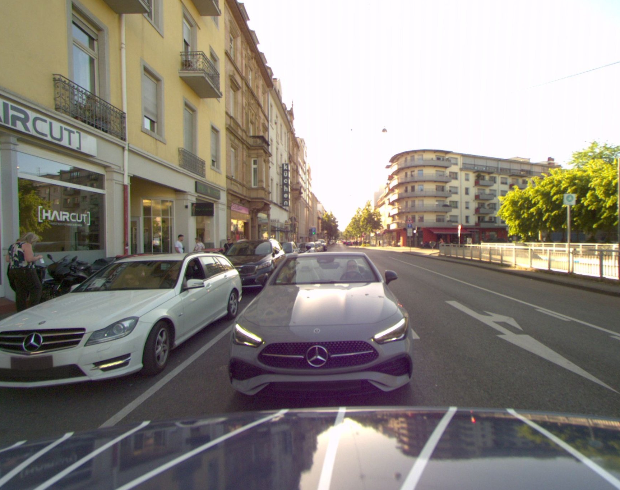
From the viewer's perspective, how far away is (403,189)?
204 feet

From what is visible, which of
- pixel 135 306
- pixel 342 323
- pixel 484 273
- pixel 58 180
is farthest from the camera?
pixel 484 273

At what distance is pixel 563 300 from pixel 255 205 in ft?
64.9

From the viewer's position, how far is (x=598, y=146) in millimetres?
41009

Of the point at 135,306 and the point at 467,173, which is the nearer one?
the point at 135,306

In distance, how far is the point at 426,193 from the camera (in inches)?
2276

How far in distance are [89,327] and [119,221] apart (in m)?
7.68

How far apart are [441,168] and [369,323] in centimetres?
6324

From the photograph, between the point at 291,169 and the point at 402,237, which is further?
the point at 402,237

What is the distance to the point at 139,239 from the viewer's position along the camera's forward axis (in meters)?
14.2

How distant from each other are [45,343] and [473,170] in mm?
69922

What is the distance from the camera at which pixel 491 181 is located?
204 ft

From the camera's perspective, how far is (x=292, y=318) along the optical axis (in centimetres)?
335

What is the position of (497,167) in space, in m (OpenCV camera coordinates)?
(39.35, -16.12, 64.45)

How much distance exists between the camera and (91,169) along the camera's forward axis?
32.1ft

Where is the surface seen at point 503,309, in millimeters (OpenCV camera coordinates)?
(4494, 1495, 7138)

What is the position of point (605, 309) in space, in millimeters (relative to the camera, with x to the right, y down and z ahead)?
(7160, 1557, 7203)

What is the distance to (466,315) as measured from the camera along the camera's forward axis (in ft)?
22.1

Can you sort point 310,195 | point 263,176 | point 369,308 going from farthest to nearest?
point 310,195 > point 263,176 > point 369,308

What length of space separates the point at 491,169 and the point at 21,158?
69.8 m

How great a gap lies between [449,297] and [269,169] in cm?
2469

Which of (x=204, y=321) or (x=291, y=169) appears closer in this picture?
(x=204, y=321)

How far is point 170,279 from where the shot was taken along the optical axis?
5689mm
